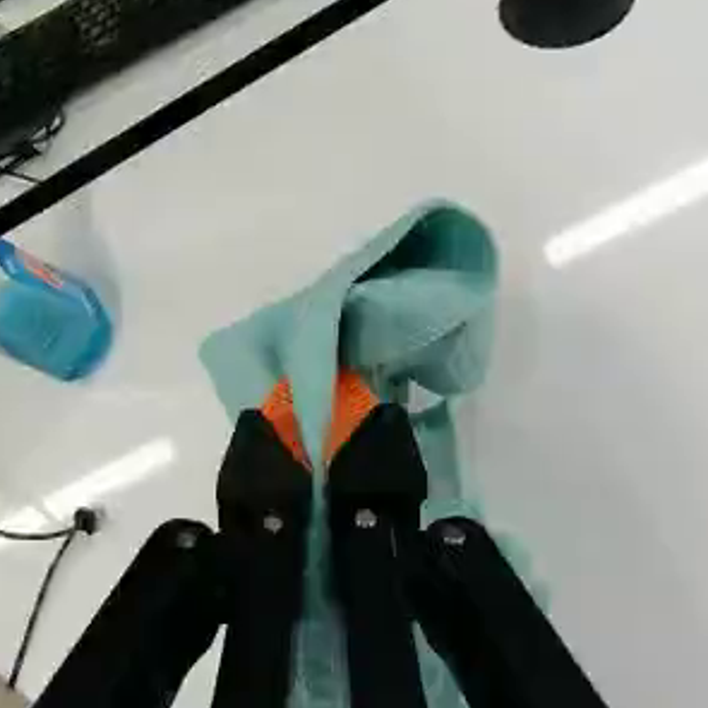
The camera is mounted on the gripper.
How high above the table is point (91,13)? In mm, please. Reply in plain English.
Its height is 31 millimeters.

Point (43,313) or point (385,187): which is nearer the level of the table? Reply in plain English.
Point (385,187) is lower.

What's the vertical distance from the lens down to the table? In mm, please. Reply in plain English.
The camera is at 334 millimeters.

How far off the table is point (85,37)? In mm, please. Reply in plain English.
Its height is 33 millimeters.

